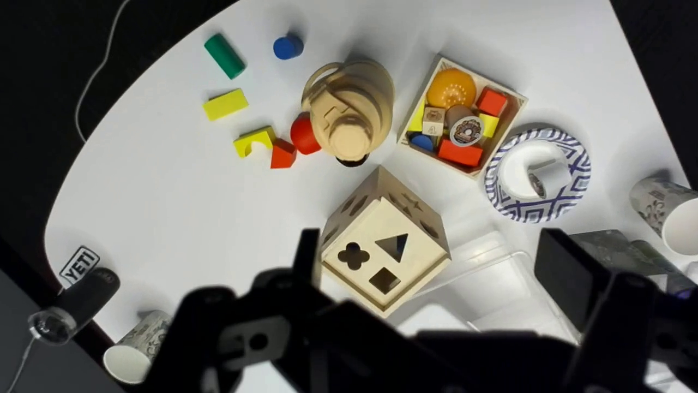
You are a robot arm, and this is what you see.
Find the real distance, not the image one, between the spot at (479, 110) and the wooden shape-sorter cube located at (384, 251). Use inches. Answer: Just about 9.9 inches.
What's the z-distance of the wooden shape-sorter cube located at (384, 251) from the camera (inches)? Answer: I'd estimate 22.2 inches.
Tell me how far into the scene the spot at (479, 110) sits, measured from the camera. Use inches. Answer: The depth is 23.4 inches.
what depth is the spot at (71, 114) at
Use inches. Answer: The camera is 60.2 inches from the spot at (71, 114).
